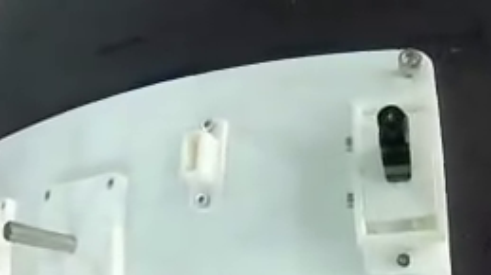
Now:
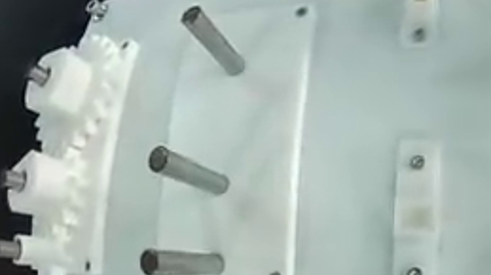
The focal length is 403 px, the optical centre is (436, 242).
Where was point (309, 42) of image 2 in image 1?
[121, 214]
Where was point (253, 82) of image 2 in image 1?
[84, 259]
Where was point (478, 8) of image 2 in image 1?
[265, 151]
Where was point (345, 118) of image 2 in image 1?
out of view
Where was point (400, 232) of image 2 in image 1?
out of view
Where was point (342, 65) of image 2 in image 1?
[147, 236]
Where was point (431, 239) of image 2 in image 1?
out of view
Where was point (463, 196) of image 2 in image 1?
out of view
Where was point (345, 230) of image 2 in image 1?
out of view
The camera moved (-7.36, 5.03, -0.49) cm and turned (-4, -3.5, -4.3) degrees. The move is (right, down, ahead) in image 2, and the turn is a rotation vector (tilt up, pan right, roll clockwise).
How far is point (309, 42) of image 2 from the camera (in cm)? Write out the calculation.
In image 1: (121, 214)
Lens distortion: too large to triangulate
Estimated depth ~ 14.5 cm
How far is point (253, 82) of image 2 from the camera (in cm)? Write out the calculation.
In image 1: (84, 259)
Lens distortion: too large to triangulate
Estimated depth ~ 14.0 cm
